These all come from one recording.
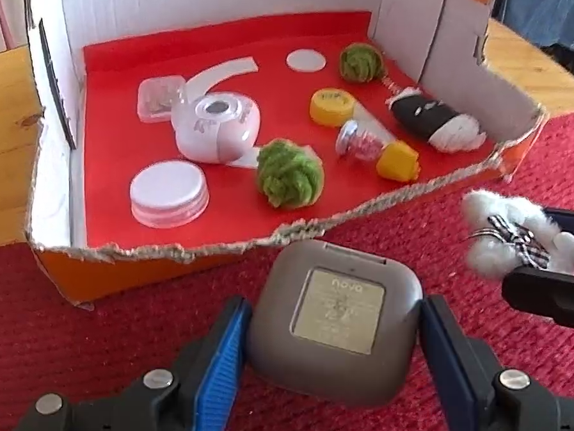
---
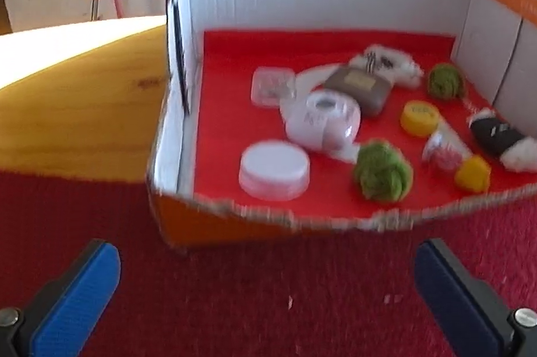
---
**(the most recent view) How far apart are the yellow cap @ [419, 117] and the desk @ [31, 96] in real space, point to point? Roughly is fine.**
About 34 cm.

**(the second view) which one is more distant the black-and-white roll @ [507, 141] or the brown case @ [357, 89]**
It's the brown case.

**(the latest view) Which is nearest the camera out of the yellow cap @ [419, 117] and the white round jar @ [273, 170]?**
The white round jar, by the look of it.

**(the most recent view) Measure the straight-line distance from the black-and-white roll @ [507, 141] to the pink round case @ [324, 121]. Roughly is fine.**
~13 cm

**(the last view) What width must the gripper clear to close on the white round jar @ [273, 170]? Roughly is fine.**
I'd say 4 cm.

